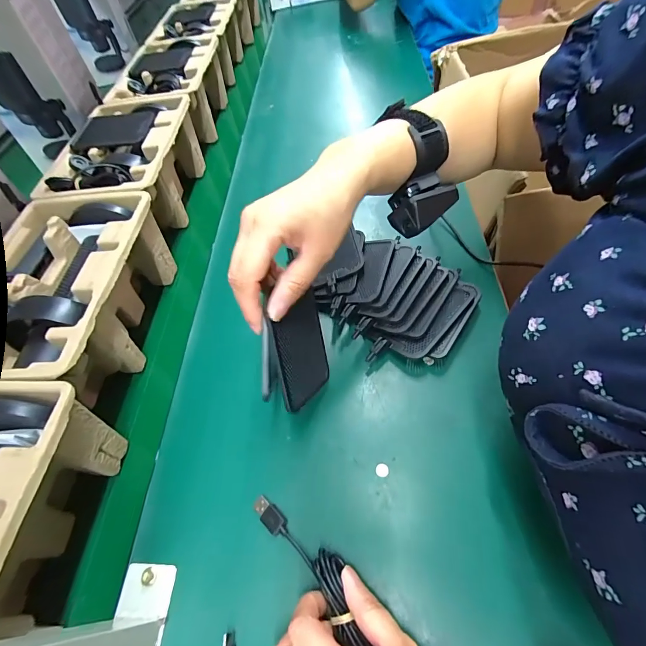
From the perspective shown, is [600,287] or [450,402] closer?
[600,287]

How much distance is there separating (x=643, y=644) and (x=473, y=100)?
0.359 m

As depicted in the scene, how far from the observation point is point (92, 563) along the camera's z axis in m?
0.309

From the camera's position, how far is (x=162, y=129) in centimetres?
47.4

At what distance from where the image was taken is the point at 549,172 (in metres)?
0.272

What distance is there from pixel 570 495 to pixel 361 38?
0.974 meters

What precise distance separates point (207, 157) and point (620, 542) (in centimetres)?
71.3

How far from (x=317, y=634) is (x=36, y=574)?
0.764 feet

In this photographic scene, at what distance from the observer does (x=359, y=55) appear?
0.786 m

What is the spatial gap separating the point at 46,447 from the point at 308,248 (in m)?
0.224

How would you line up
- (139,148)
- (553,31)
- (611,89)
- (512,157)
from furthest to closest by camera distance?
(553,31), (139,148), (512,157), (611,89)

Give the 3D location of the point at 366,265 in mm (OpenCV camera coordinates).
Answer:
(48, -64, 401)

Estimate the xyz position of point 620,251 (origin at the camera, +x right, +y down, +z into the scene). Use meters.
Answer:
(0.150, -0.036, 0.181)

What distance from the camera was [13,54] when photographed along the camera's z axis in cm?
51.4

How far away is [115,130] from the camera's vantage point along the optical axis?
0.494 meters

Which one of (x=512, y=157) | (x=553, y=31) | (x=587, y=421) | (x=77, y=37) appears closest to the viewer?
(x=587, y=421)

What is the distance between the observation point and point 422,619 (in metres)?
0.250

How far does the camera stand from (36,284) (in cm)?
36.7

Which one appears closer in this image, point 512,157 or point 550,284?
point 550,284

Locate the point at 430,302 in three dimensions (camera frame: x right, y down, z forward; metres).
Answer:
(0.109, -0.021, 0.363)

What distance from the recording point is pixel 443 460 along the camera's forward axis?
0.314 metres

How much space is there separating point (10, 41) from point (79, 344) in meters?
0.523

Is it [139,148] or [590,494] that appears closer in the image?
[590,494]
